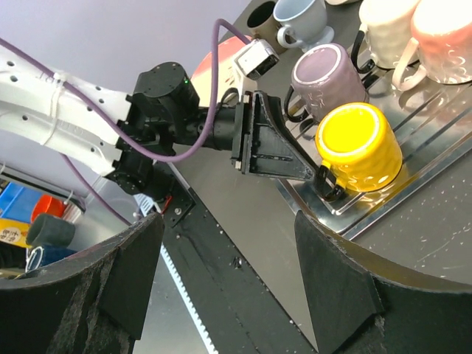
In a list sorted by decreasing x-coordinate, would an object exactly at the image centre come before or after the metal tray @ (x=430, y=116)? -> after
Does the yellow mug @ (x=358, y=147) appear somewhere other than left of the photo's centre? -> yes
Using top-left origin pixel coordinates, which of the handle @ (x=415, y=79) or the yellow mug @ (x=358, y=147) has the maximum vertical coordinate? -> the yellow mug
